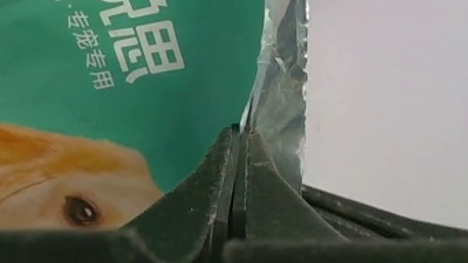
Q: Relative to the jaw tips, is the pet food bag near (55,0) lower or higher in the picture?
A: higher
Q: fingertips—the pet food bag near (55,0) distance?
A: about 2.7 inches
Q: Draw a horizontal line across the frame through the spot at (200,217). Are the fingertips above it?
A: yes
